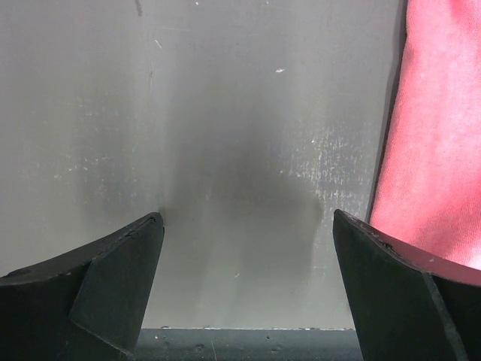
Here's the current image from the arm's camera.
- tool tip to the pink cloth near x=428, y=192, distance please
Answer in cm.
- ~9.9 centimetres
